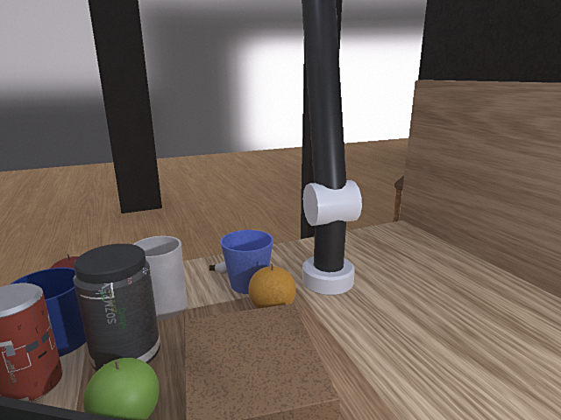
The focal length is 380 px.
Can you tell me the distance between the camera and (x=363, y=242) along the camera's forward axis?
32.44 inches

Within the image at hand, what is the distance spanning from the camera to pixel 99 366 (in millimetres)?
453

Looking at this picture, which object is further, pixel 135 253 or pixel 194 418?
pixel 135 253

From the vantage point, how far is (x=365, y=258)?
2.474 ft

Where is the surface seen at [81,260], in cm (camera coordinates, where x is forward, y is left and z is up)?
(43.8, 23.2, -5.9)

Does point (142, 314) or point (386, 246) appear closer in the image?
point (142, 314)

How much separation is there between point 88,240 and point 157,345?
2.164 meters

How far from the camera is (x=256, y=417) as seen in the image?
36.1 centimetres

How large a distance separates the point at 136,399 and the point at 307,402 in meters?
0.167

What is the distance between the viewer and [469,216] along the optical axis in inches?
30.00

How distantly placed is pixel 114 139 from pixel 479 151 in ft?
8.202

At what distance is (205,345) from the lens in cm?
45.4

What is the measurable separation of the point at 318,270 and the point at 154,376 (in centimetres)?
31.8

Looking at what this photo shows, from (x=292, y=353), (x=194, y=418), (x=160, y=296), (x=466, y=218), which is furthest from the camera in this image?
(x=466, y=218)

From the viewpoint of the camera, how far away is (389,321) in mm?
563

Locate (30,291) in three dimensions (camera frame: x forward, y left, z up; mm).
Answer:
(417, 277, -91)

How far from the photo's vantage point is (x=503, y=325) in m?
0.552
